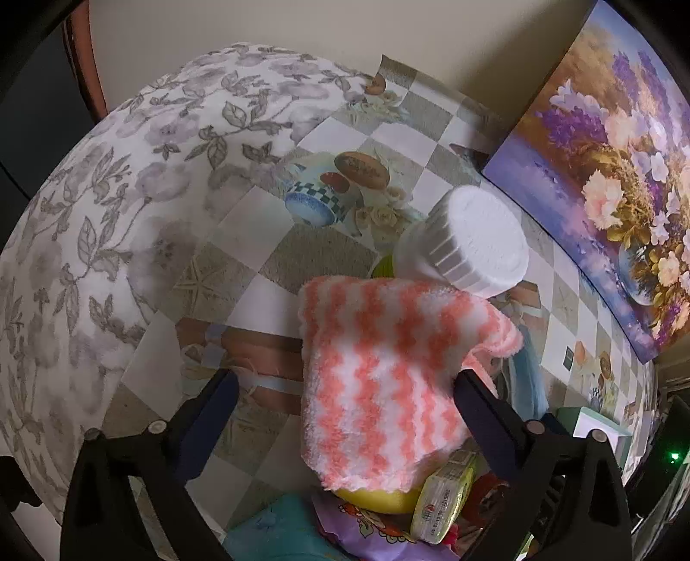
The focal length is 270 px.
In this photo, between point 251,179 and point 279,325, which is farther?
point 251,179

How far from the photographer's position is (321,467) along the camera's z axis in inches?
4.30

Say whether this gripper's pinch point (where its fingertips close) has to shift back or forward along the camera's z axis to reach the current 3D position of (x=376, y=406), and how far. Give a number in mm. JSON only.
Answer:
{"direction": "back", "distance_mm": 18}

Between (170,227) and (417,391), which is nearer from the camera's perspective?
(417,391)

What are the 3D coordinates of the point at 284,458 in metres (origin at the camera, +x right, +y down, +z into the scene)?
(-0.038, 0.104, 0.145)

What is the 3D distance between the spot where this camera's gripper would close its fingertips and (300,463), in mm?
80

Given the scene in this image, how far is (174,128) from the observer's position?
0.656 feet

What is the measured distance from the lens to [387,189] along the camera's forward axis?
0.730 ft

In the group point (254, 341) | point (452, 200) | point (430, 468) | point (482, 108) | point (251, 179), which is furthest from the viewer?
point (482, 108)

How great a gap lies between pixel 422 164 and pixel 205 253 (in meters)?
0.225

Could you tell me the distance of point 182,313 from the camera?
157 mm

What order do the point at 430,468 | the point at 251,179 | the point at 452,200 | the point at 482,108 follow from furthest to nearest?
the point at 482,108, the point at 251,179, the point at 430,468, the point at 452,200

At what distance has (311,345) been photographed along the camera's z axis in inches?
4.88

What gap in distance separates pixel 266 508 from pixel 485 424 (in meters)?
0.142

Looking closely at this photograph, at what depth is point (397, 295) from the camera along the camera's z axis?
11.2 centimetres

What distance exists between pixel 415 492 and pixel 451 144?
13.95 inches

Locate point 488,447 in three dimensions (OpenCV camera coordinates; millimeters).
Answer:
(52, 54, 73)

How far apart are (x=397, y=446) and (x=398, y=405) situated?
2.1 centimetres

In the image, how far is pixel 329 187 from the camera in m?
0.210

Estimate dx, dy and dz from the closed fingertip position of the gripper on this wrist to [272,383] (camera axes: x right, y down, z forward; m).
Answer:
(-0.045, 0.021, 0.028)

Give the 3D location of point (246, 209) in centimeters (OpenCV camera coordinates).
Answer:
(-7.6, -6.8, 18.9)

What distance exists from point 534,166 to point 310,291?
0.967ft

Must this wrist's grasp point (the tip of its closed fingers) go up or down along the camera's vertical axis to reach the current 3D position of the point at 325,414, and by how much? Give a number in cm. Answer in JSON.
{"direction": "down", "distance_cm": 2.0}

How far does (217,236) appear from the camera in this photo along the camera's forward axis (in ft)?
0.584

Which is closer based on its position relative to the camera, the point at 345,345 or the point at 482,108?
the point at 345,345

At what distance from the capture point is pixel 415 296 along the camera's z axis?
10.9cm

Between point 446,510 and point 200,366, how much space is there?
0.570 ft
